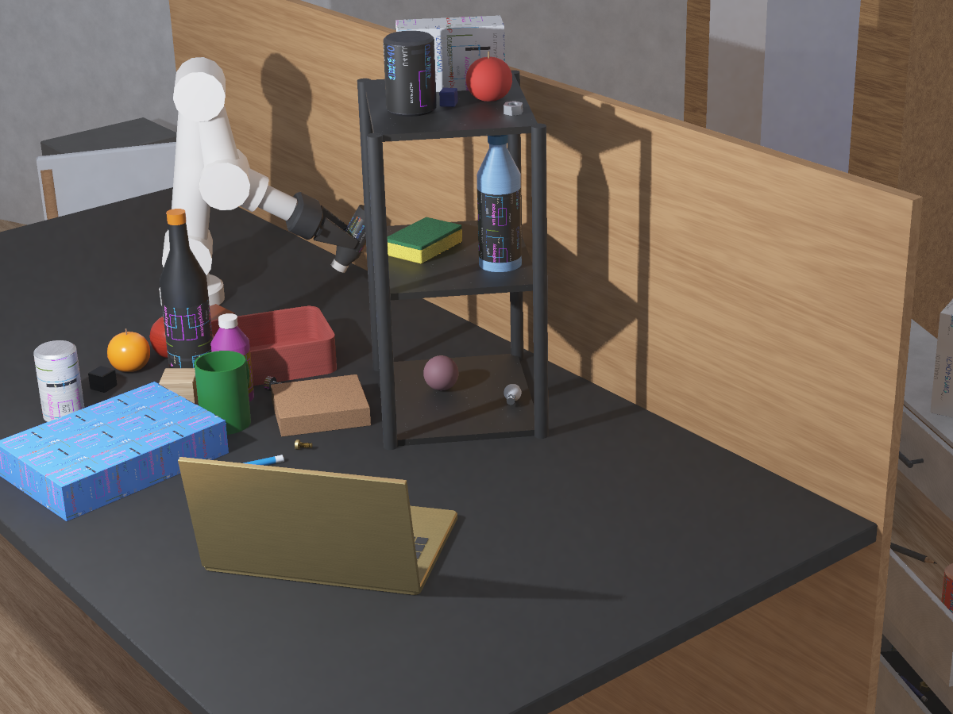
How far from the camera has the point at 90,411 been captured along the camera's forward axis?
8.649ft

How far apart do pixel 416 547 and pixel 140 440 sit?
48.4 centimetres

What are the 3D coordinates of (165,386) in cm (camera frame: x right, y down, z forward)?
(-49.6, 4.8, 273.1)

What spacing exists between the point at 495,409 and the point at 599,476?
0.831ft

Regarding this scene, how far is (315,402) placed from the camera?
270.0 centimetres

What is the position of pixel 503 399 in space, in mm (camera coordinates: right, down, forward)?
(43, 68, 2744)

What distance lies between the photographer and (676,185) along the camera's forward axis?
2.517m

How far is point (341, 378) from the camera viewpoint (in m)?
2.775

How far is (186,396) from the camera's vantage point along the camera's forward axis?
2738 millimetres

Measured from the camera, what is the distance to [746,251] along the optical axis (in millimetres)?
2440

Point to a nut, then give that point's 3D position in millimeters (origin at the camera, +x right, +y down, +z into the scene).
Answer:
(513, 108), at (53, -361, 2478)

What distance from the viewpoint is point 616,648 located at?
2.137 metres

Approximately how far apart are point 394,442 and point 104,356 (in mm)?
629

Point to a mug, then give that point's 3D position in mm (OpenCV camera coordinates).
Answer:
[225,387], at (-389, 47, 2645)

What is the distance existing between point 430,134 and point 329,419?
0.510 m

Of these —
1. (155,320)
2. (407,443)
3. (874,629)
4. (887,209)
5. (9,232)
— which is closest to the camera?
(887,209)

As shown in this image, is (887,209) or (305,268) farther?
(305,268)

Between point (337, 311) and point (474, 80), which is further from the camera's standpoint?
point (337, 311)

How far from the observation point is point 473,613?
87.17 inches
